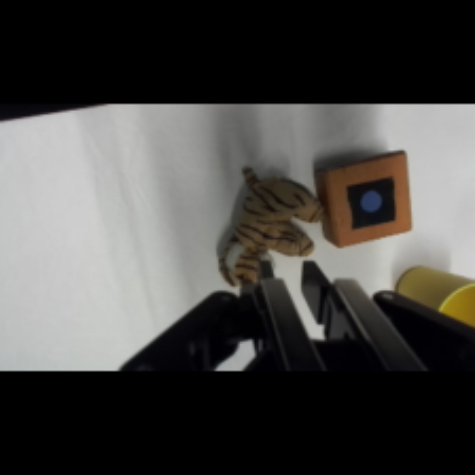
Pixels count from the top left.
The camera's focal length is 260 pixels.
To have a horizontal scan of the image reach the yellow cup before the brown block at (348, 196), should it begin at the right or left edge?
A) left B) right
-> B
Suppose the yellow cup gets flicked horizontally so it crosses the whole picture before leaving. Does it go left or right?
A) right B) left
-> B
Suppose the image is mirrored across its vertical midline. Is the brown block at (348, 196) then left or right of centre?
A) left B) right
-> A
Starting a slow downward pan at the top of the picture, which would a viewer see before the other: the yellow cup or the brown block at (348, 196)?
A) the brown block B) the yellow cup
-> A
